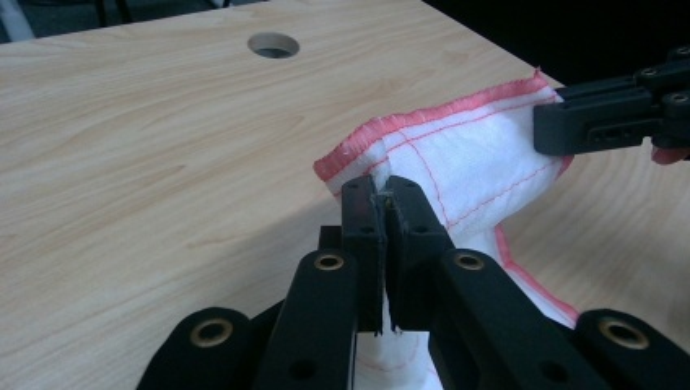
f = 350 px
Query: The point at <191, 369> — depth (centimetres)? Number only.
Result: 5.1
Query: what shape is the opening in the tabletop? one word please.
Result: round
Query: Using depth, how far is the point at <572, 155> from the cloth at <456, 155> (centimetres)? Number only.
Result: 7.7
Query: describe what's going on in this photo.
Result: a black gripper in the foreground is pinching a white cloth with pinkish-red edging and stitching. another black gripper is holding the cloth from the right, above a light wood-look table. the table has a hole in it near the far side.
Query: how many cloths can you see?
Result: there's one cloth.
Query: What is the depth value of the point at <572, 155> (centimetres)? Number only.
Result: 16.5
Query: Looking at this photo, what's the depth of the cloth at <456, 155> (centimetres)? Number only.
Result: 12.7
